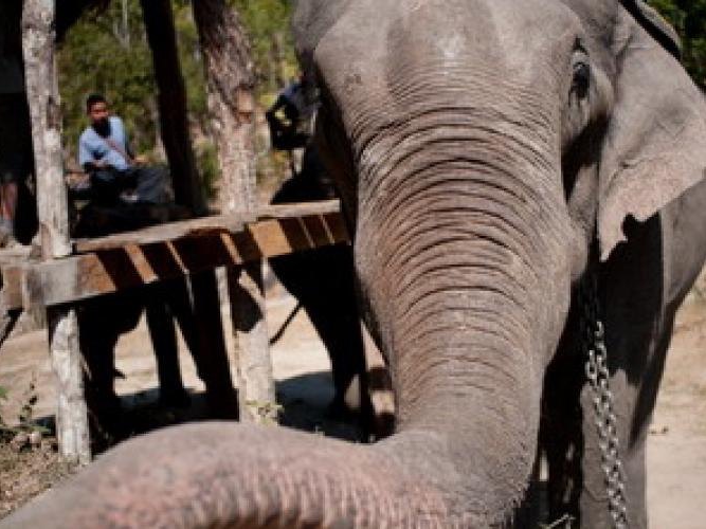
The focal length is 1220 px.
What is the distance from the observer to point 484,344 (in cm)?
230

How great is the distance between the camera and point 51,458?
5138mm

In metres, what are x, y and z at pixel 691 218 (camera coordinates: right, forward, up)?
(1.23, 4.44, 0.17)

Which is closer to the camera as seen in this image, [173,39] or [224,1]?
[224,1]

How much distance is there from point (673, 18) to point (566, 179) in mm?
11961

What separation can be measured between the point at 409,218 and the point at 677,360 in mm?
6648

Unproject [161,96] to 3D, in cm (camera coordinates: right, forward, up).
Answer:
(-128, 816, 112)

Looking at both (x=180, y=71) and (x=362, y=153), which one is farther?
(x=180, y=71)

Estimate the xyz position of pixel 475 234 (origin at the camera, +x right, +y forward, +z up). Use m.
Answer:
(0.25, 2.46, 0.06)

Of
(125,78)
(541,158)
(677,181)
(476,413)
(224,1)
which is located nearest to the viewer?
(476,413)

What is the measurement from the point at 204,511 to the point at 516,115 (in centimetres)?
156

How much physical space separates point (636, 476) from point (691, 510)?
1691 mm

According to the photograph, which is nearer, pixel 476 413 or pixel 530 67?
pixel 476 413

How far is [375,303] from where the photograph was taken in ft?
8.75

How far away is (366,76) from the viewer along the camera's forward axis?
2866 mm

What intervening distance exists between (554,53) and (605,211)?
54cm

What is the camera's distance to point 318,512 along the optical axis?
1.51 m

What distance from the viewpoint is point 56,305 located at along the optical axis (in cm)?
491

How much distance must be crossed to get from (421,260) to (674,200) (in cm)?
182

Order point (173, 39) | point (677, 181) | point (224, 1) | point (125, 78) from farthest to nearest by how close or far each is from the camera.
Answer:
point (125, 78) > point (173, 39) > point (224, 1) > point (677, 181)

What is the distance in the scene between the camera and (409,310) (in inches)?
96.9

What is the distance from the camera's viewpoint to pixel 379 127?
2788 millimetres

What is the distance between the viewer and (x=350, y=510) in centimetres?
156
